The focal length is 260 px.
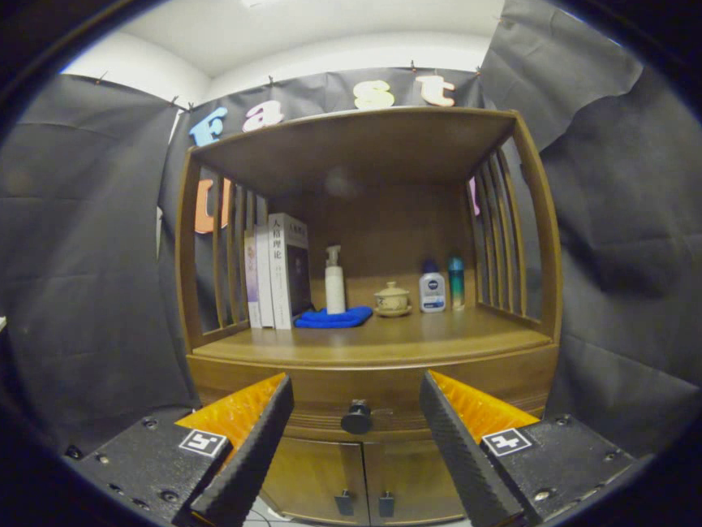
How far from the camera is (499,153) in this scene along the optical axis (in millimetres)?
385

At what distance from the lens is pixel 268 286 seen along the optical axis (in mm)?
516

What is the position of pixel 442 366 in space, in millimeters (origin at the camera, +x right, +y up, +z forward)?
(106, -137, 268)

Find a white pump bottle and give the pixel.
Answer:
(334,281)

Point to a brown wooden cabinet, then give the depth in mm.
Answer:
(370, 360), 302 mm

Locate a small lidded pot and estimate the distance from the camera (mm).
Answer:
(392, 298), 549 mm

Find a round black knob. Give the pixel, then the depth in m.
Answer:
[356,416], 0.248 m

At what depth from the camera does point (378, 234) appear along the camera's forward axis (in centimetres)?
63.6

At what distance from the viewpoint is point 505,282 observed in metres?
0.438

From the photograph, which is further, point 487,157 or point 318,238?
point 318,238

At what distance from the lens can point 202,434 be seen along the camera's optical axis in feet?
0.205

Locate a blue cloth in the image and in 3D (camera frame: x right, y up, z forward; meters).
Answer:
[334, 321], at (-0.032, -0.129, 0.501)

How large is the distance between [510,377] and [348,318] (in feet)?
1.064

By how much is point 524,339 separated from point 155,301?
51.90 inches

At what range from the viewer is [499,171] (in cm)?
42.2

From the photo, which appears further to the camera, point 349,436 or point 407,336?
point 407,336

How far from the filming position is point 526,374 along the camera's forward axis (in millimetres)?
248

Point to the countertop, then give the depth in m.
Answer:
(394, 334), 0.413 m

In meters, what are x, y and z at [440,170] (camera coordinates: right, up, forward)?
(0.201, 0.245, 0.538)

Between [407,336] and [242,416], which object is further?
[407,336]

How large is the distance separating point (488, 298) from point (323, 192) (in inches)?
19.83

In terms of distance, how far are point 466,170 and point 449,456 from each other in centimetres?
60.9

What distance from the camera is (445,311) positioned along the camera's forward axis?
0.565 meters
